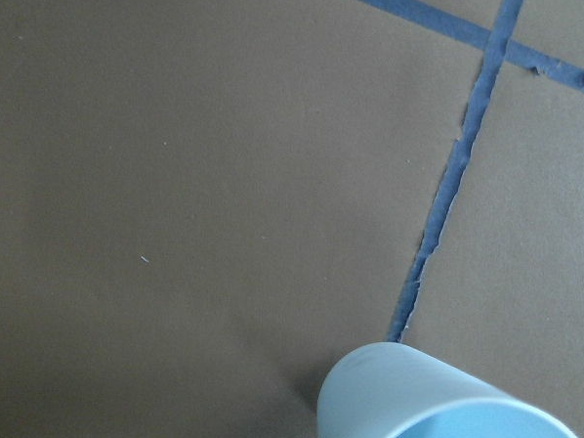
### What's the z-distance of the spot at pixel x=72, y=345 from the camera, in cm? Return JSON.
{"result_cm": 19.7}

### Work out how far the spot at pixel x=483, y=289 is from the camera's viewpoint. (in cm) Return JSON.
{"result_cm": 21.5}

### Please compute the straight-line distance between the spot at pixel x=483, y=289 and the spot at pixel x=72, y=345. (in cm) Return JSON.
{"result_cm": 18.8}

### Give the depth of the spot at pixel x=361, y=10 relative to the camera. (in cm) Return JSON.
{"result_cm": 20.3}

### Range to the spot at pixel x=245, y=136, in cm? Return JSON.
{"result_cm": 20.0}

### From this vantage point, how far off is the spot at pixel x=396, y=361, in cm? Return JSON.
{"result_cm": 19.2}

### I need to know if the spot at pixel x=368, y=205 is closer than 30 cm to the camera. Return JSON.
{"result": true}

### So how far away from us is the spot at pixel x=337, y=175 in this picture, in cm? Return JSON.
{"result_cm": 20.5}

